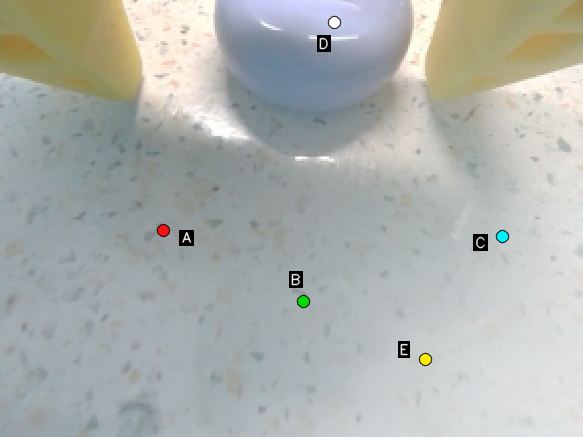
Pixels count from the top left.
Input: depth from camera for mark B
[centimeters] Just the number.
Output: 7.4
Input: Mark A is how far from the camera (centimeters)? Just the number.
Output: 7.9
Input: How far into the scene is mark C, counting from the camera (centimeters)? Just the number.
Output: 8.1
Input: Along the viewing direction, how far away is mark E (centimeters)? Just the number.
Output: 7.0
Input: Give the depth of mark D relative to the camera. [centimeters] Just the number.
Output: 8.0
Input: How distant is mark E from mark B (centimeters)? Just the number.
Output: 2.7
